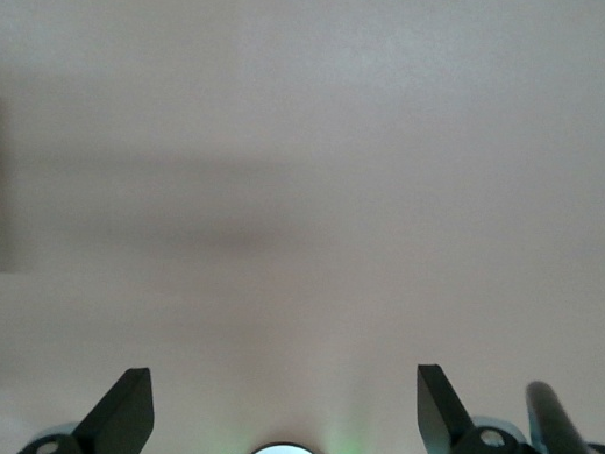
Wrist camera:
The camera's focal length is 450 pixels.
How far is it from the spot at <296, 410> over to the spot at <312, 441>? Measure in m. Leave out the unit.
0.066
If I drew a straight line from the spot at <543, 115> to the spot at <192, 413>, how long would it be? Measure in m. Leave out the unit.
0.686
the spot at <250, 116> vs the spot at <13, 402>, which is further away
spot at <13, 402>
closest to cam between the spot at <192, 413> and the spot at <543, 115>?
spot at <543, 115>
What's the z-distance of the spot at <296, 410> from the camera? Measure in m. Leave out the unit.
0.727
Of the two, the spot at <312, 441> and the spot at <28, 206>, which one is farther back?
spot at <312, 441>
